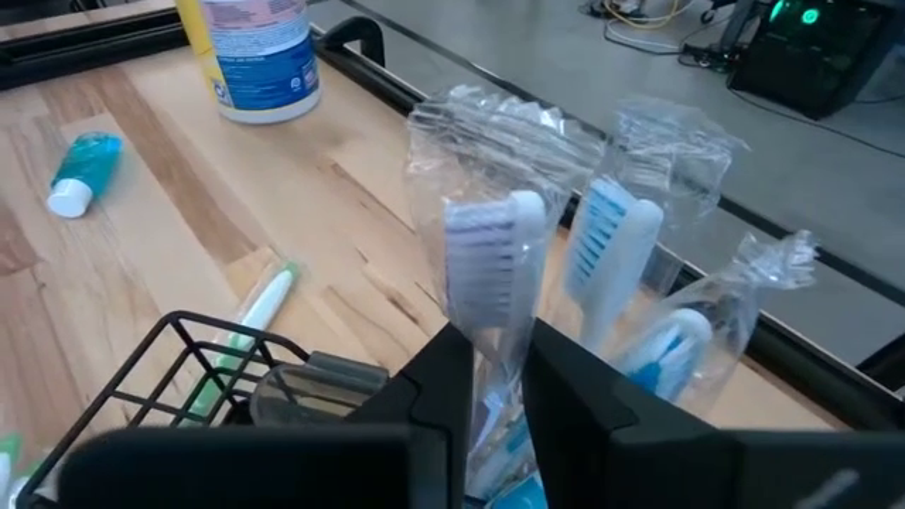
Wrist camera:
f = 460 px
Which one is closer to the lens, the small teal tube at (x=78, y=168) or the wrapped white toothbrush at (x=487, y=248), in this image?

The nearer one is the wrapped white toothbrush.

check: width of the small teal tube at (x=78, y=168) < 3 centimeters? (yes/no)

no

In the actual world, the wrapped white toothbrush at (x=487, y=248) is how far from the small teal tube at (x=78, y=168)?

Estimated: 16.7 inches.

